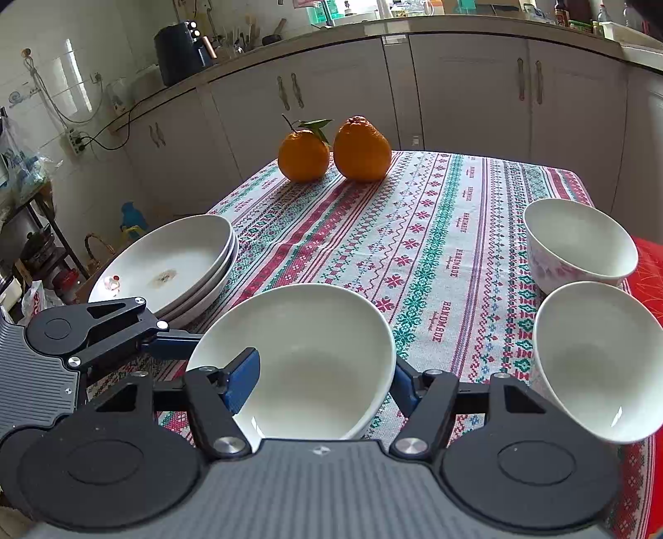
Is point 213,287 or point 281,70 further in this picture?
point 281,70

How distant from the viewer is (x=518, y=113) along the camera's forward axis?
71.0 cm

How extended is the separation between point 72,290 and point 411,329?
154.1 centimetres

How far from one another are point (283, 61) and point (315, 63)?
4.83 inches

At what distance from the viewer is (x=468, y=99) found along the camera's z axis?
76.0 centimetres

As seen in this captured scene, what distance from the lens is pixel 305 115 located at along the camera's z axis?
1.022 m

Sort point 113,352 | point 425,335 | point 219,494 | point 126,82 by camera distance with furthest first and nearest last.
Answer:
point 126,82
point 425,335
point 113,352
point 219,494

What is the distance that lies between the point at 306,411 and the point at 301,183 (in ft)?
1.234

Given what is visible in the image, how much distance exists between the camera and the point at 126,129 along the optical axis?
135.1 cm

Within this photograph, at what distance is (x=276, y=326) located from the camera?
0.172m

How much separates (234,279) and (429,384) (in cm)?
25.2

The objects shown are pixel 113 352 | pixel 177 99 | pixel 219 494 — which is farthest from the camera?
pixel 177 99

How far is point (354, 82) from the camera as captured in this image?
87.1 centimetres

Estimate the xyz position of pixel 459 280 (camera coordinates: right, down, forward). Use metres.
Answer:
(0.117, -0.004, 0.242)

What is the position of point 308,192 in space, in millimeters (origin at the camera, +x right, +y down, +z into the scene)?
(-18, -131, 428)

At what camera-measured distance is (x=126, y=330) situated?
0.151m

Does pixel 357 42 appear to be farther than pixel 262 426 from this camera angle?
Yes

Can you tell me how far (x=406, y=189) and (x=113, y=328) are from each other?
357 mm

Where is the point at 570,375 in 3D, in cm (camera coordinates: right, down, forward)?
(16.4, 5.9, 14.7)

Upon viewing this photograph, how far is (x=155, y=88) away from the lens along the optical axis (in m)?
1.191

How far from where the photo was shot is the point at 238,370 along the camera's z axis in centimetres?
11.1

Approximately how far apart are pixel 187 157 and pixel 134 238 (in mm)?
507

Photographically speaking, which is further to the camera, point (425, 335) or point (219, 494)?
point (425, 335)
